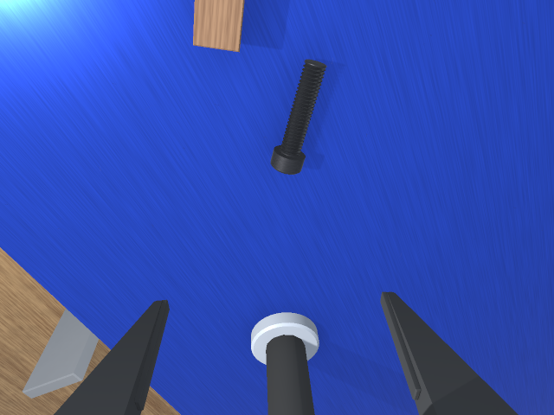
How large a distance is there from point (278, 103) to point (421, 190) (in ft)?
0.600

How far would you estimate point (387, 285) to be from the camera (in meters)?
0.496

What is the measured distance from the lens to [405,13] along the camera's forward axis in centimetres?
32.9

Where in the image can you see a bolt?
(299, 120)

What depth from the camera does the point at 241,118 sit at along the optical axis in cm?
37.0

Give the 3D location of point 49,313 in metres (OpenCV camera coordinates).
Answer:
(-0.906, 0.423, 1.576)

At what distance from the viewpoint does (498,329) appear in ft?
1.819

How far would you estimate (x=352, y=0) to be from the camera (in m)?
0.322

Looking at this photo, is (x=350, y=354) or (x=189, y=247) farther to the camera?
(x=350, y=354)

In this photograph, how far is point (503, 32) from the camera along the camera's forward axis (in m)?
0.342

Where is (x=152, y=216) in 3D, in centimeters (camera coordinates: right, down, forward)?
(-13.2, 1.0, 42.2)

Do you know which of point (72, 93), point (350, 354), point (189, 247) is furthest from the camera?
point (350, 354)

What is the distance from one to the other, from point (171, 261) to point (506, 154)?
379 millimetres

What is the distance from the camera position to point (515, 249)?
18.74 inches

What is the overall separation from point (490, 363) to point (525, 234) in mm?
244

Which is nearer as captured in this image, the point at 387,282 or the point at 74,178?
the point at 74,178

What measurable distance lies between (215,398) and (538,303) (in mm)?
480

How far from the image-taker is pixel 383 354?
570 mm
